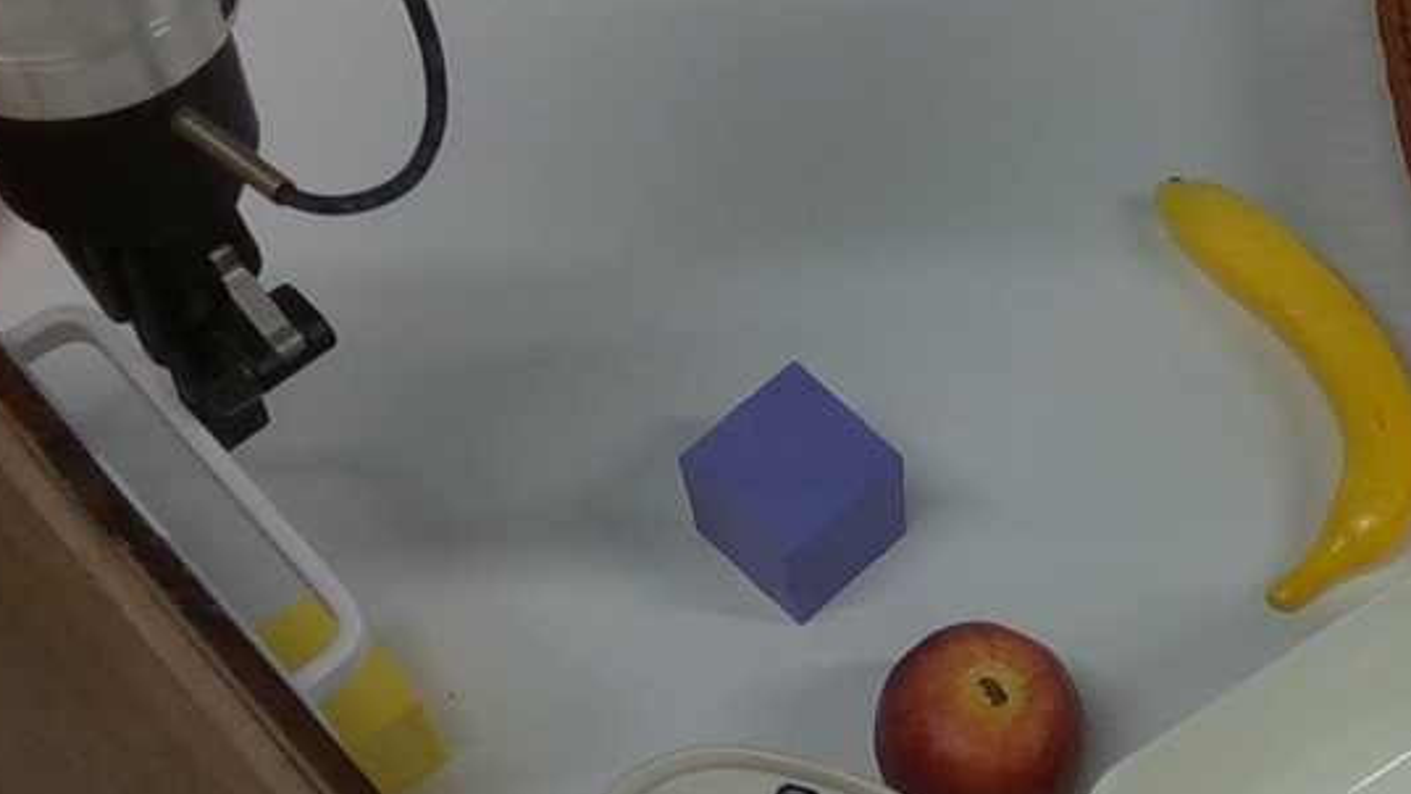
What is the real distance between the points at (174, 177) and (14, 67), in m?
0.062
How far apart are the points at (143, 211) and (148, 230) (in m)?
0.007
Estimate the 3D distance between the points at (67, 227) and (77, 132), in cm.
3.6
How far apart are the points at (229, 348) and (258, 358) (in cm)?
1.6
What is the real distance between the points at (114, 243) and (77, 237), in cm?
1.0
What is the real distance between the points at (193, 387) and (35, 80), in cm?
16.5
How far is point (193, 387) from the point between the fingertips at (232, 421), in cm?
4.0
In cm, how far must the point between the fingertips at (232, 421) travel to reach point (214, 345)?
5.0
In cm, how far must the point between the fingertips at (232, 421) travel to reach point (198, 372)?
5.3
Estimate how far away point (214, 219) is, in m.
0.663
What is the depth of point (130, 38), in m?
0.591
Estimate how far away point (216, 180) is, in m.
0.654
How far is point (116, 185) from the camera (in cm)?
63.5
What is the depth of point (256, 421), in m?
0.769
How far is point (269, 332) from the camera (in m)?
0.685
